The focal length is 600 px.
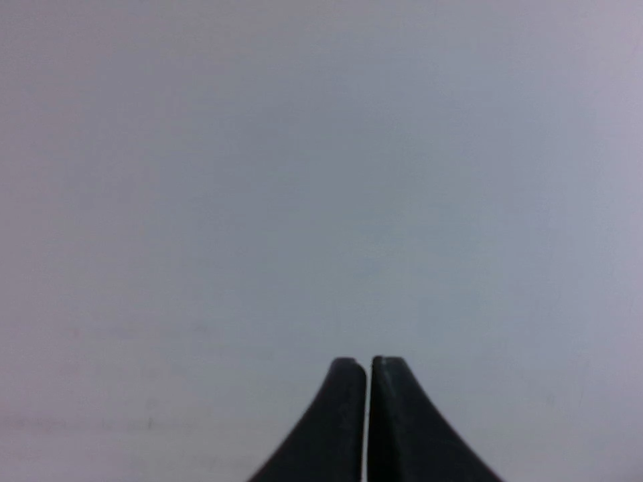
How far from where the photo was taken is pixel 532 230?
1.827ft

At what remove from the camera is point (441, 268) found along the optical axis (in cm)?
55.9

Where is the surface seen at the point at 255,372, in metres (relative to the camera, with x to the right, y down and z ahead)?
(-0.062, 0.124, 0.573)

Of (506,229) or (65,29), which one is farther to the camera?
(506,229)

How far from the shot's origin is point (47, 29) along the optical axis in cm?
50.8

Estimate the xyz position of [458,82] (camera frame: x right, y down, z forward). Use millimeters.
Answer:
(120, -140, 528)

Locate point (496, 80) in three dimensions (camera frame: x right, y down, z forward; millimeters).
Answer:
(155, -142, 529)

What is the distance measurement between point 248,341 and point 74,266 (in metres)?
0.166

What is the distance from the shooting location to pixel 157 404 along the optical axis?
0.577 metres

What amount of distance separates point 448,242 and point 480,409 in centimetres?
17.5

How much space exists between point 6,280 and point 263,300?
22.3 centimetres

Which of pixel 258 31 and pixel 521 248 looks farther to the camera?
pixel 521 248

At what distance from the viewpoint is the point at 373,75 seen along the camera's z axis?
0.524m

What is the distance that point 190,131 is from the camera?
52.7cm

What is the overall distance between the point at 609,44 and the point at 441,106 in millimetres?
158

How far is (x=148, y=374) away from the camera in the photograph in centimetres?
57.0

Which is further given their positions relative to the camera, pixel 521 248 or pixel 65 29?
pixel 521 248

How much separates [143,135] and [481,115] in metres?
0.295

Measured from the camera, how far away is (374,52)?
52.0 cm

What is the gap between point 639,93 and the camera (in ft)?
1.756

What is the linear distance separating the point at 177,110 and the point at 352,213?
0.174 metres
